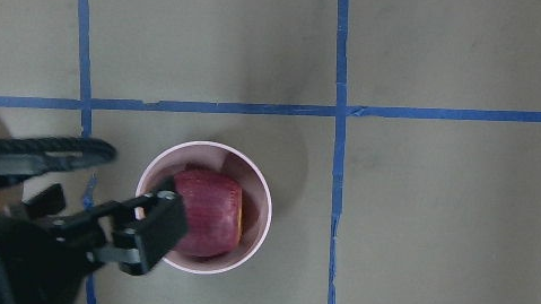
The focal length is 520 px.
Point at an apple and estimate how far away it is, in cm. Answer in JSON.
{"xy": [212, 196], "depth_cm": 45.8}
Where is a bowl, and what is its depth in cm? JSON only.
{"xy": [215, 156], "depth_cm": 50.0}
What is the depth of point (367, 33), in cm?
49.0
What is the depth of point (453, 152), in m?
0.51
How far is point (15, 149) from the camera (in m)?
0.28
